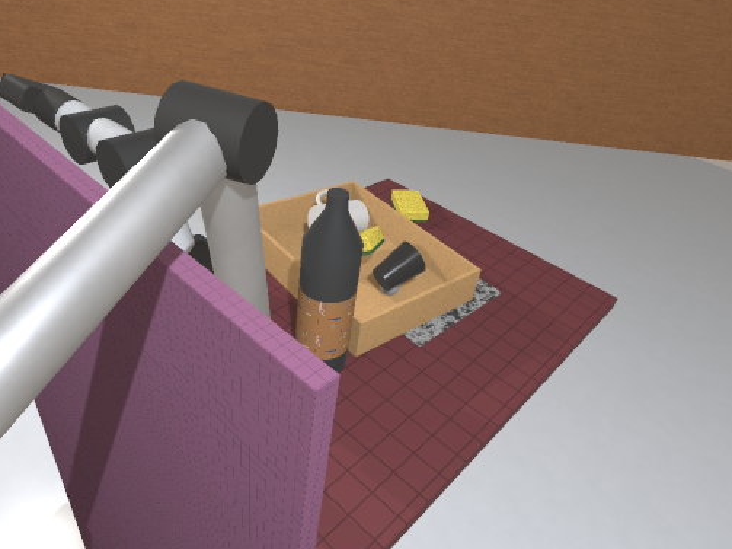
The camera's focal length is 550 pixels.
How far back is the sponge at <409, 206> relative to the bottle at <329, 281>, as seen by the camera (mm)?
approximately 545 mm

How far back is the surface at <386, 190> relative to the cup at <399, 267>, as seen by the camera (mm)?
approximately 432 mm

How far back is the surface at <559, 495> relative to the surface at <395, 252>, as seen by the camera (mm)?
approximately 814 mm

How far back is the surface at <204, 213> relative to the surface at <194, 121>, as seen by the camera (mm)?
approximately 66 mm

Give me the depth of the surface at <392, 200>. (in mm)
approximately 1378 mm

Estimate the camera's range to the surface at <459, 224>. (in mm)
approximately 1338 mm

